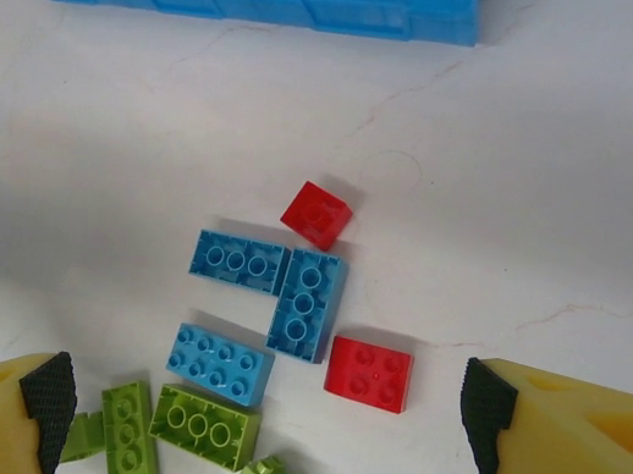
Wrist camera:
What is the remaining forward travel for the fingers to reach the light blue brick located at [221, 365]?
About 6.0 in
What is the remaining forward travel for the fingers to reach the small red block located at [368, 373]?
About 4.9 in
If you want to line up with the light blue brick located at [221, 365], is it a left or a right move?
Left
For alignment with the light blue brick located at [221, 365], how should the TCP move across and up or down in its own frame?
Left by 1.1 in, down by 5.8 in
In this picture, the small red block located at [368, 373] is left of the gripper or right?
Right
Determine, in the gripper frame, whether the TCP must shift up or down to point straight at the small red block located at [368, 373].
Down
